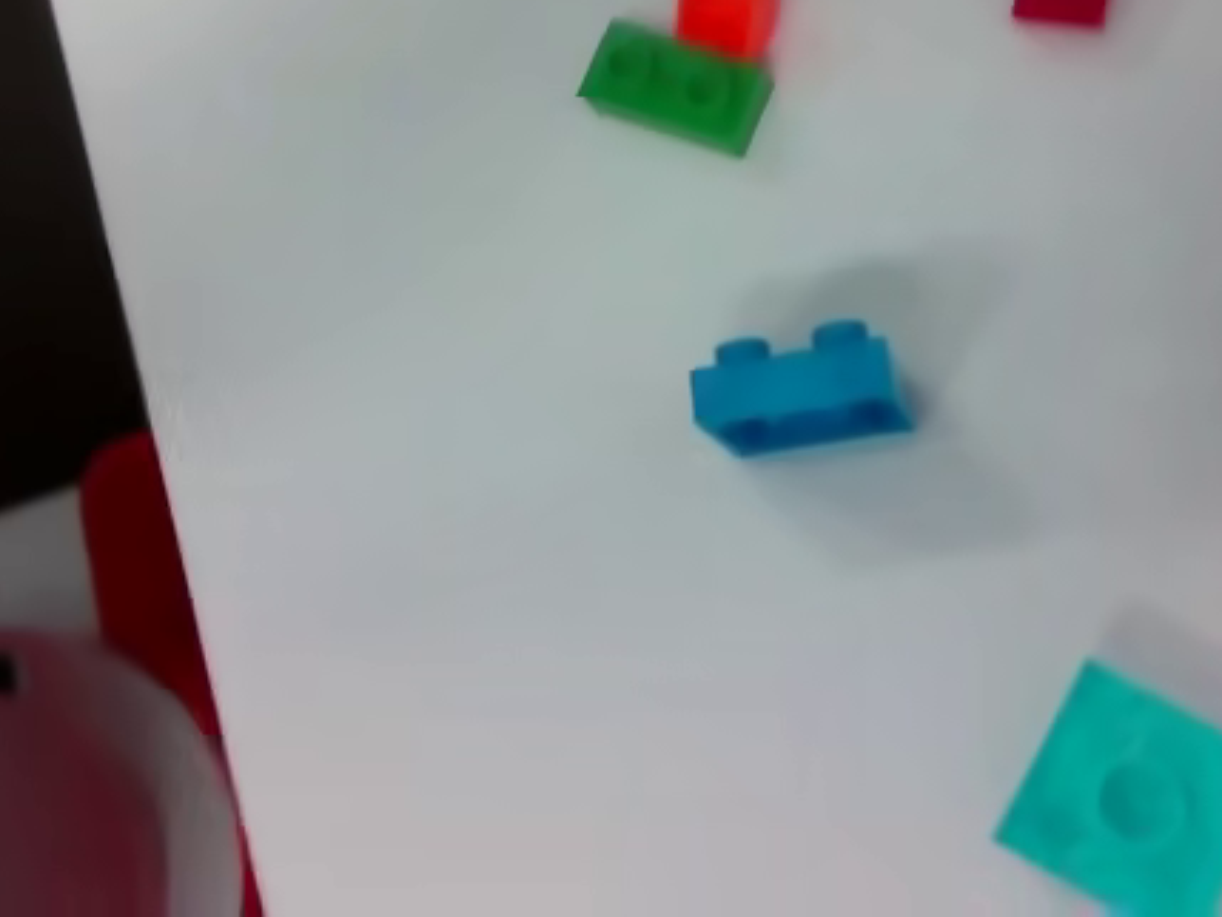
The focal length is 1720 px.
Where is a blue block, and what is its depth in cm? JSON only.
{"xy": [801, 394], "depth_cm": 26.9}
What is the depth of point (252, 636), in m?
0.316
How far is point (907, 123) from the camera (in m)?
0.309
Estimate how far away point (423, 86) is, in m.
0.339
